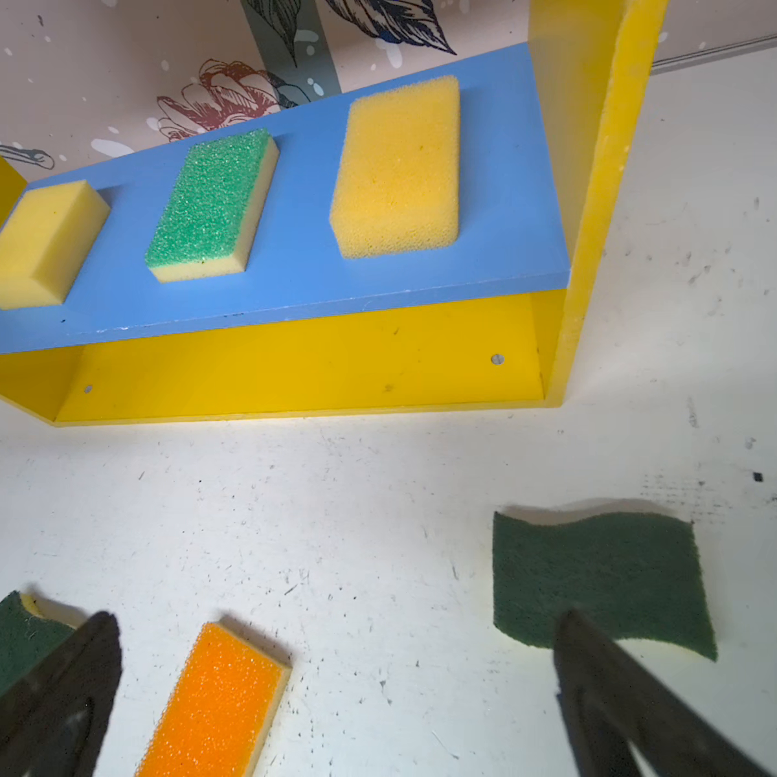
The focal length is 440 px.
From the camera's view, which side of the wavy dark-green-on-yellow sponge at (613,564) should I push, left or right, to slide it away from the green-topped sponge at (207,225)? Return JSON.
Answer:
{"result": "left"}
If every pixel's x is replaced by image width minus x, does the green-topped sponge at (207,225) then sit to the right or left of the wavy dark-green-on-yellow sponge at (613,564)? Return JSON.
Answer:
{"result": "right"}
